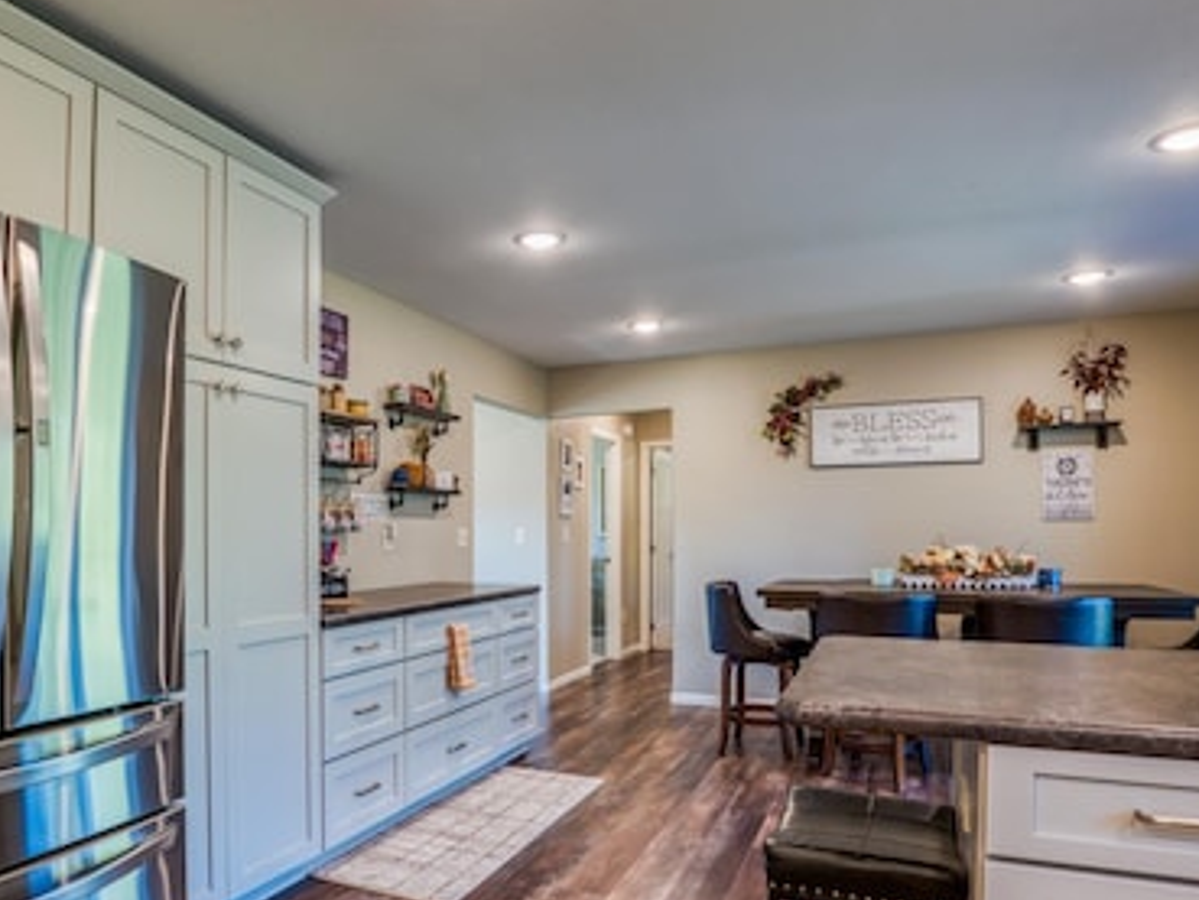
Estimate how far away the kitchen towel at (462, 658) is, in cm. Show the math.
Edges: (458, 622), (460, 693)
Physical span ~ 31.1 cm
Span in the image = sqrt((460 - 458)**2 + (693 - 622)**2) = 71 px
Focal length ~ 860 px
Distance = focal length * physical span / span in the image = 860 * 31.1 / 71 = 376.7 cm
